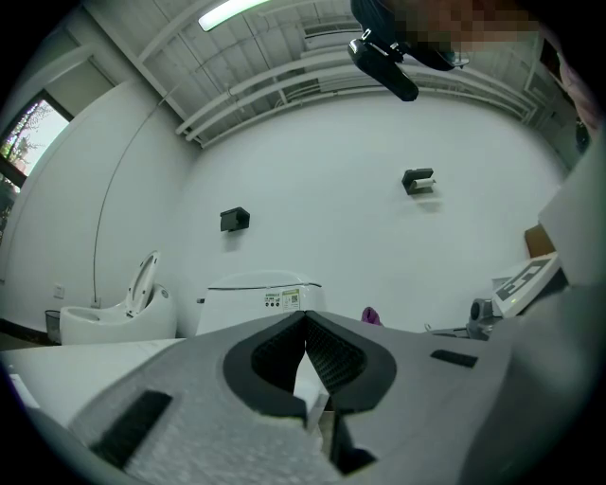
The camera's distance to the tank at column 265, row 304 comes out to 36.0cm.
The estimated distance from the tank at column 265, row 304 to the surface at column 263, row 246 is 48.4cm.
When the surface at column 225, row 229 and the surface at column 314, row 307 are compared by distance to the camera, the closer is the surface at column 314, row 307.
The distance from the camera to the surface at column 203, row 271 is 88.3cm.
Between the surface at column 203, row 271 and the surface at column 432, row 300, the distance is 135.2cm.
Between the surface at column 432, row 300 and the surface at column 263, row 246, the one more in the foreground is the surface at column 432, row 300.
